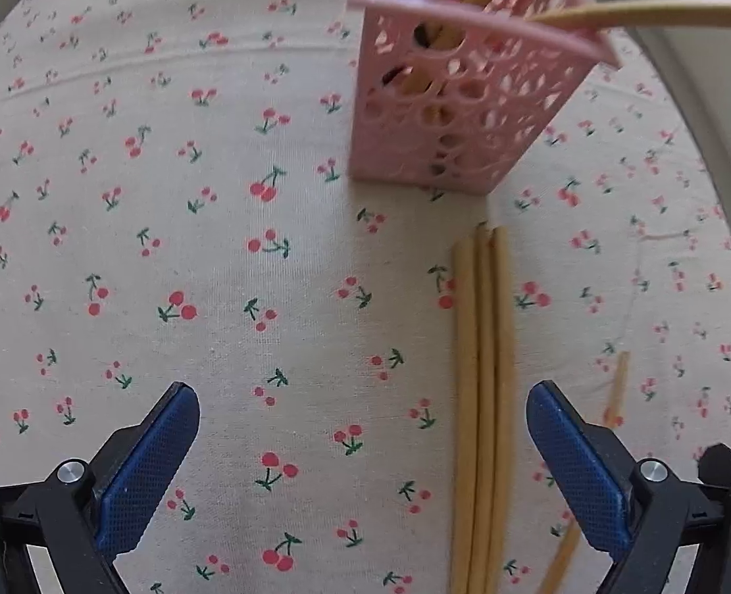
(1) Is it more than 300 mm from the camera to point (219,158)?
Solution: No.
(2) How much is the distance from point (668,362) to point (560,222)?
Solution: 100 mm.
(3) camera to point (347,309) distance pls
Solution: 161 mm.
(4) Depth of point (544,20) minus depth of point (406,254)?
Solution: -81 mm.
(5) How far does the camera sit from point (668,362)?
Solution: 173 mm.
